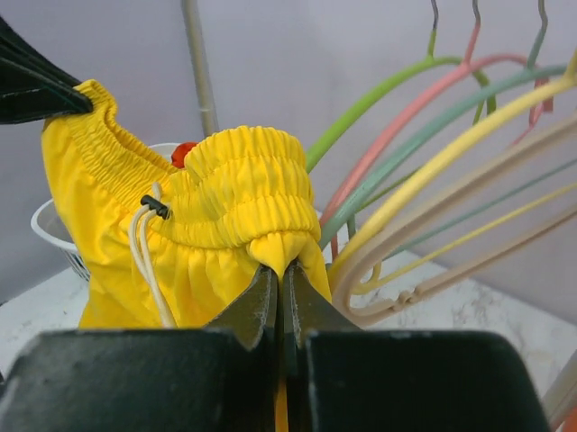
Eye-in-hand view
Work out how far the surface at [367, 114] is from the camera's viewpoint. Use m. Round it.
I'd say 0.70 meters.

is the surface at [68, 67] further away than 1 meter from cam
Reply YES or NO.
NO

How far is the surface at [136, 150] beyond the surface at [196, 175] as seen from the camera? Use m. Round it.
The gap is 0.16 meters.

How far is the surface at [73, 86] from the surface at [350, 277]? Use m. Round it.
Straight line: 0.28 meters.

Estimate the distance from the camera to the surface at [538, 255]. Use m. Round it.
Roughly 0.61 meters.

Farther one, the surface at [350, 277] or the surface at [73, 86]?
The surface at [73, 86], it's more distant.

